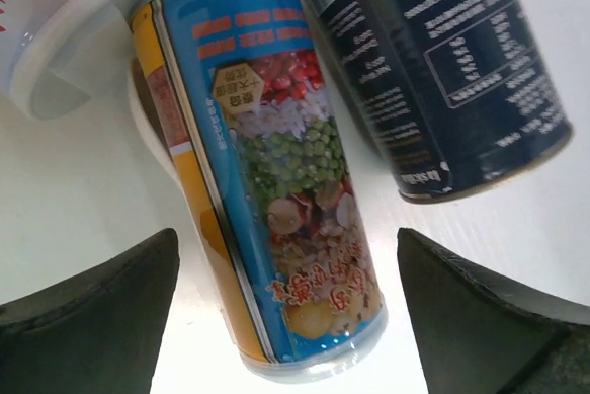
> In this wrist-cam shot, is the dark can at (441, 69) on the left or the right side of the fingers?
Right
> From fingertips to the blue can at (279, 170), what's the distance (cm)?
About 3.1 cm
> how far ahead of the gripper tips is the dark can at (441, 69) along its axis
Measure in cm.
About 3.6 cm
